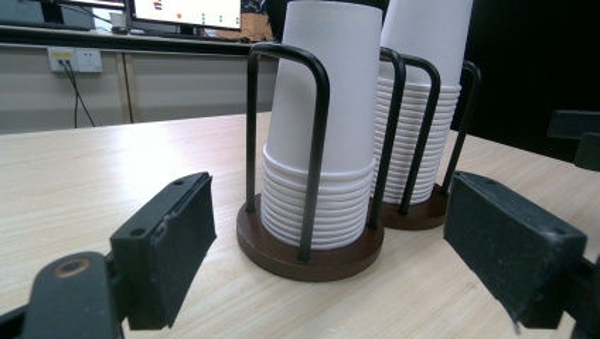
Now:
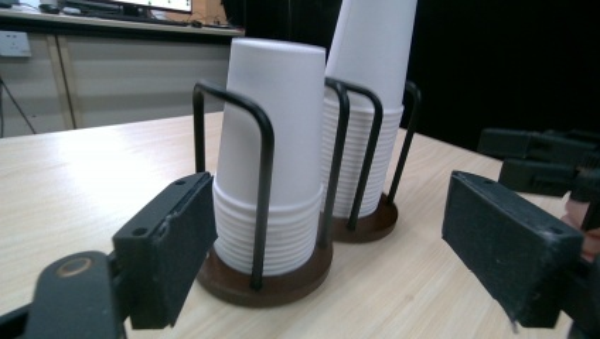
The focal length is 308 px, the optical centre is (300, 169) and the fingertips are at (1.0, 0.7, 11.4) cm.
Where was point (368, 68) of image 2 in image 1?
[424, 41]
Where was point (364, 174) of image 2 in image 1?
[417, 155]
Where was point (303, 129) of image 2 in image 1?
[358, 91]
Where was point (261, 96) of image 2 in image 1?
[317, 52]
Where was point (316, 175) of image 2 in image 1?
[370, 143]
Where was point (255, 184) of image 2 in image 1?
[307, 146]
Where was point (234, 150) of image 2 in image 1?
[287, 113]
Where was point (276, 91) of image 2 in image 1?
[331, 47]
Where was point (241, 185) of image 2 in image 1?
[292, 150]
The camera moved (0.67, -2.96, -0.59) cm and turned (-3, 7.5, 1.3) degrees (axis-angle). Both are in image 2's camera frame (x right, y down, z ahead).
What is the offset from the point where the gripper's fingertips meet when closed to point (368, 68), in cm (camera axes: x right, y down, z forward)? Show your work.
Same point in image 1: (424, 41)
Lens distortion: small
Corrected for the turn = (424, 41) rotated by (3, -7.5, -1.3) degrees = (379, 25)
Parallax in y = 25 - 68 = -43 px
Pixels from centre = 25 - 169 = -144 px
Depth = (focal length * move down - pixels from centre * move ahead) / parallax = (308 * (-2.96) - (-144) * (-0.59)) / (-43) = (-911.68 - 84.96) / (-43) = -996.64 / (-43) = 23.2 cm
Right of the camera = (x - centre x) * depth / focal length = (368 - 300) * 23.2 / 308 = 5.1 cm
Down from the camera = (y - centre y) * depth / focal length = (68 - 169) * 23.2 / 308 = -7.6 cm
Offset = (right, down, depth) - fingertips = (5.1, -7.6, 23.2) - (1.0, 0.7, 11.4) = (4.1, -8.3, 11.8) cm
Between the fingers? no
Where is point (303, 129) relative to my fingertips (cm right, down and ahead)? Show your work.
Same point in image 1: (358, 91)
Lens distortion: small
Corrected for the turn = (358, 91) rotated by (3, -7.5, -1.3) degrees = (316, 74)
Parallax in y = 74 - 129 = -55 px
Pixels from centre = 74 - 169 = -95 px
Depth = (focal length * move down - pixels from centre * move ahead) / parallax = (308 * (-2.96) - (-95) * (-0.59)) / (-55) = (-911.68 - 56.05) / (-55) = -967.73 / (-55) = 17.6 cm
Right of the camera = (x - centre x) * depth / focal length = (303 - 300) * 17.6 / 308 = 0.2 cm
Down from the camera = (y - centre y) * depth / focal length = (129 - 169) * 17.6 / 308 = -2.3 cm
Offset = (right, down, depth) - fingertips = (0.2, -2.3, 17.6) - (1.0, 0.7, 11.4) = (-0.8, -3.0, 6.2) cm
Between the fingers? no
